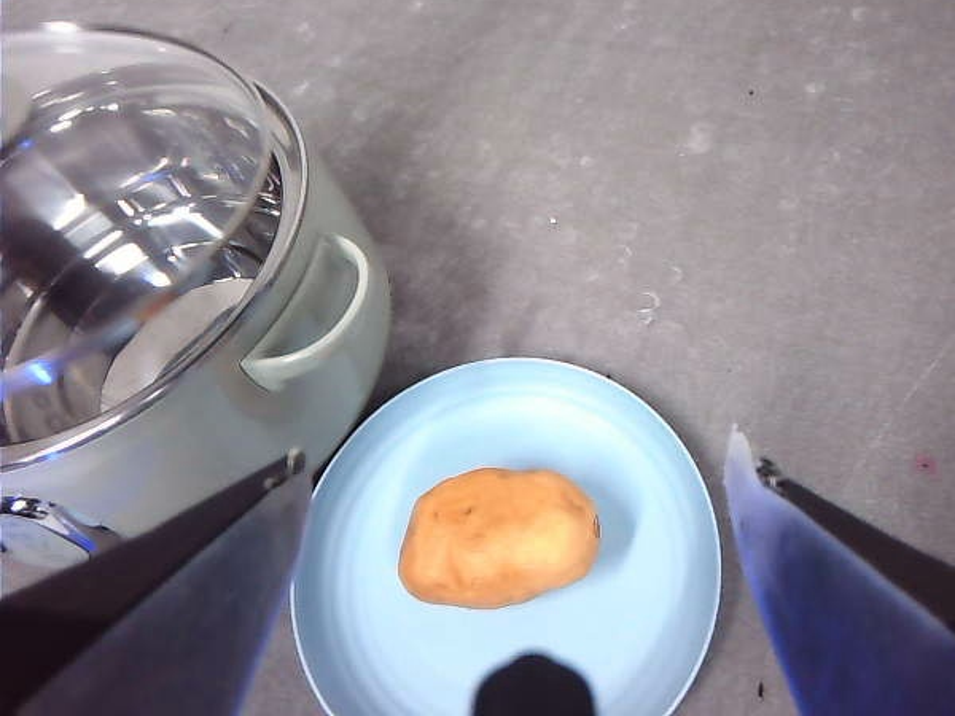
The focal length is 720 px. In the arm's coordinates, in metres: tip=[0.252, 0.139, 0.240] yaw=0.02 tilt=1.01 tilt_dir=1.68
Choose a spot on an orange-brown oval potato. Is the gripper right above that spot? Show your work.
Orange-brown oval potato: at (497, 537)
Going straight down, the gripper lands at: (589, 692)
Offset right in the picture ≈ -0.033 m
Offset up in the picture ≈ 0.050 m
Picture right, in the arm's axes = (cos(yaw), sin(yaw)) = (cos(0.02), sin(0.02)) = (1.000, 0.020)
Picture up, in the arm's axes = (-sin(yaw), cos(yaw)) = (-0.020, 1.000)
Move = offset right * picture right + offset up * picture up = -0.033 * (1.000, 0.020) + 0.050 * (-0.020, 1.000) = (-0.034, 0.049) m
Goal = tip + move = (0.252, 0.139) + (-0.034, 0.049) = (0.218, 0.188) m
Distance to move = sqrt((-0.034)^2 + 0.049^2) = 0.060 m
Lined up (within 0.02 m)? 0.060 >= 0.02, so no
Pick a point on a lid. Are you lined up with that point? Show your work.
Lid: at (136, 151)
Going straight down, the gripper lands at: (589, 692)
Offset right in the picture ≈ -0.238 m
Offset up in the picture ≈ 0.266 m
Picture right, in the arm's axes = (cos(yaw), sin(yaw)) = (cos(0.02), sin(0.02)) = (1.000, 0.020)
Picture up, in the arm's axes = (-sin(yaw), cos(yaw)) = (-0.020, 1.000)
Move = offset right * picture right + offset up * picture up = -0.238 * (1.000, 0.020) + 0.266 * (-0.020, 1.000) = (-0.243, 0.261) m
Goal = tip + move = (0.252, 0.139) + (-0.243, 0.261) = (0.009, 0.400) m
Distance to move = sqrt((-0.243)^2 + 0.261^2) = 0.357 m
Lined up (within 0.02 m)? 0.357 >= 0.02, so no
